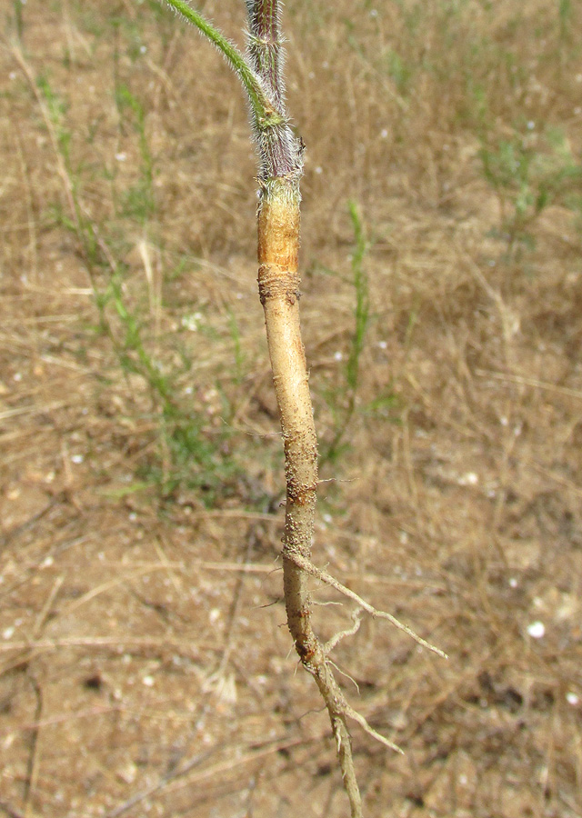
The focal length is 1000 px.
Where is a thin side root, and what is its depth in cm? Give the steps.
Pixel: (359, 600)
Edges: (285, 553), (446, 658)
Apparent span = sqrt((446 - 285)^2 + (658 - 553)^2) = 192 px
Physical span ≈ 3.6 cm
Depth = focal length * physical span / apparent span = 1000 * 3.6 / 192 = 18.8 cm
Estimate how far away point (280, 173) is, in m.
0.17
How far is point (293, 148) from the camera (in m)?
0.17
